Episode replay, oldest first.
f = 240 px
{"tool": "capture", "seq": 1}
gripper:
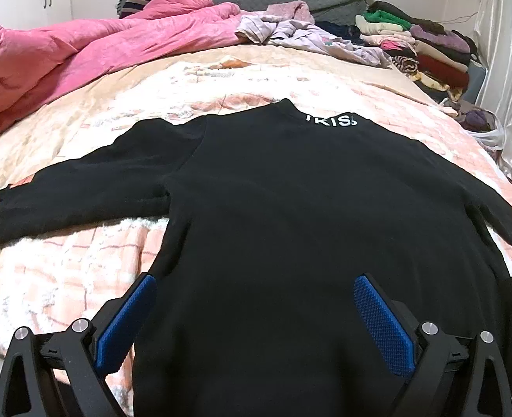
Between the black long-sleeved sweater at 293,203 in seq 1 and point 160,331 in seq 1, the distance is 15.5 cm.
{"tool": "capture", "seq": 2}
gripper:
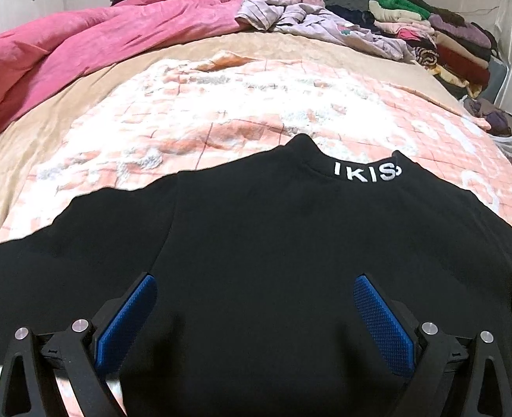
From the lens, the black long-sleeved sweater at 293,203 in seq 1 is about 22.1 cm away.
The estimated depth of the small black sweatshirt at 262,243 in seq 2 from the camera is 17.1 cm.
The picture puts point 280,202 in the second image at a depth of 19.6 cm.
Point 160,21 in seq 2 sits 53.6 cm from the camera.
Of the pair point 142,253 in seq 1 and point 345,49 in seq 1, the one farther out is point 345,49 in seq 1.
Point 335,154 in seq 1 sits 28.5 cm from the camera.
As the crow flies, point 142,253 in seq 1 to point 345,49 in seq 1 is 107.9 cm.
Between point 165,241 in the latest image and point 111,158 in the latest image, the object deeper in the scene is point 111,158 in the latest image.
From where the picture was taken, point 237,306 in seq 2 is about 14.2 cm away.
